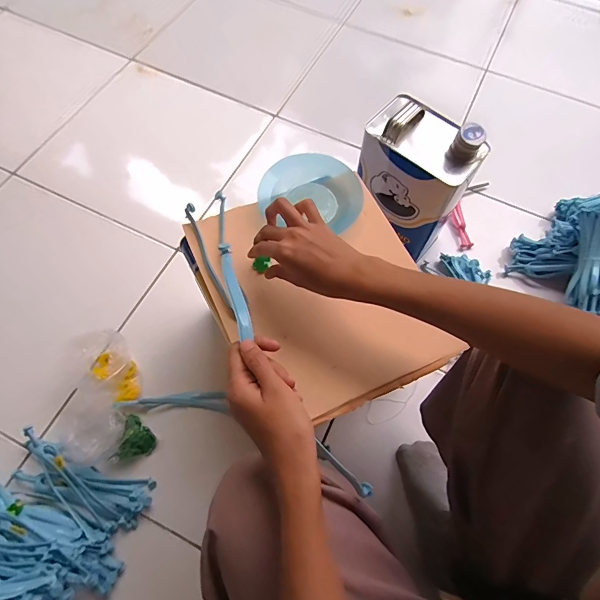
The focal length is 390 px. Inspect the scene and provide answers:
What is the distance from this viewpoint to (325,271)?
380 millimetres

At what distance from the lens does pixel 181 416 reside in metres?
0.634

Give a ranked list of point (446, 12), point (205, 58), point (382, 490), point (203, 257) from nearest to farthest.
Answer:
point (203, 257)
point (382, 490)
point (205, 58)
point (446, 12)

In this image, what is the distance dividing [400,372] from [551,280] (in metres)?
0.454

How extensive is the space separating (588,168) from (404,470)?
1.013 meters

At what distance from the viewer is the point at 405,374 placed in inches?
16.48

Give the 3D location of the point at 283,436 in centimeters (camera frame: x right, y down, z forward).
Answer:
(-1.2, 10.2, 29.6)

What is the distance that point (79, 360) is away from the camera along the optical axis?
2.000 ft

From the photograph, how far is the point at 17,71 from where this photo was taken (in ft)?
3.110

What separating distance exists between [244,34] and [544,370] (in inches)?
42.33

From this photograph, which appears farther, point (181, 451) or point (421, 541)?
point (181, 451)

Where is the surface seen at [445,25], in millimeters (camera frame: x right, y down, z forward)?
(462, -870, 1216)

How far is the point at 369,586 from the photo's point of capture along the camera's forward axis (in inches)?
12.75

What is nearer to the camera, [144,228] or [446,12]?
[144,228]

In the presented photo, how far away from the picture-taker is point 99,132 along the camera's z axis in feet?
2.950

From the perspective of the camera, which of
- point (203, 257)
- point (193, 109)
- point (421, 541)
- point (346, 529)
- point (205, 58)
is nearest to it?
point (346, 529)

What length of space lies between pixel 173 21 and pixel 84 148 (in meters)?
0.414

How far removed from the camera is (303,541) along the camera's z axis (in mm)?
280

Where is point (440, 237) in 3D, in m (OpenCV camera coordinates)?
(0.280, -0.125, 0.774)

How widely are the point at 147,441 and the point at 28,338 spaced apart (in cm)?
30.0

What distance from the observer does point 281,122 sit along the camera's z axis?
34.79 inches

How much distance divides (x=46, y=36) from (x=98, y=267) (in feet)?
2.100

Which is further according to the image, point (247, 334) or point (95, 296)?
point (95, 296)
